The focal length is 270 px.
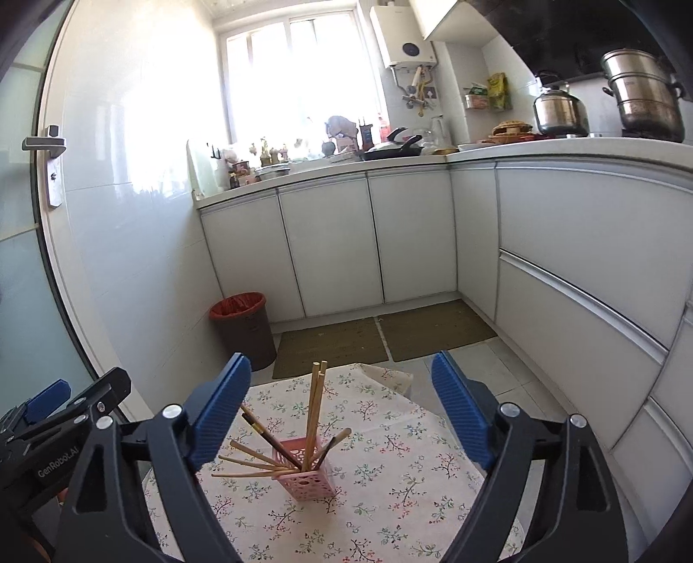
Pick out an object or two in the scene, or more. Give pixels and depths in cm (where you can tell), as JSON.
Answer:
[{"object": "small pink perforated holder", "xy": [308, 477], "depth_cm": 30.4}, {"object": "red liner", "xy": [240, 306]}, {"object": "floral cloth", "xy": [390, 467], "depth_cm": 37.4}]

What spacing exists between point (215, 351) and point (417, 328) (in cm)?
94.5

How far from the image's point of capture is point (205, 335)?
1.033 m

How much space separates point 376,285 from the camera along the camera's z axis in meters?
1.301

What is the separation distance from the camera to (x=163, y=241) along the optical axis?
811 mm

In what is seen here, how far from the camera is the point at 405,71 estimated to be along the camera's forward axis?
51.01 inches

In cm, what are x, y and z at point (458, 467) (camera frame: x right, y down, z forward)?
(19.6, 30.5, 34.0)

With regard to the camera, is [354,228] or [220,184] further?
[220,184]

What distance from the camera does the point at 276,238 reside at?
118.4 cm

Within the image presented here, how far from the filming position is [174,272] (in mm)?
874

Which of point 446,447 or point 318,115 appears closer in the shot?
point 446,447

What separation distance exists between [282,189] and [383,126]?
926mm

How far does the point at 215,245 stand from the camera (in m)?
1.175

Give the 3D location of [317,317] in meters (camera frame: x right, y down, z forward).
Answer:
(-0.125, 0.161, 1.362)

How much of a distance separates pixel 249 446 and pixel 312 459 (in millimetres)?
204

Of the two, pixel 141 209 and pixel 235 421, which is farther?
pixel 141 209

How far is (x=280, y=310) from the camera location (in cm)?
132.4

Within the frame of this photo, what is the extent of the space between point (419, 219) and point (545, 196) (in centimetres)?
67.2
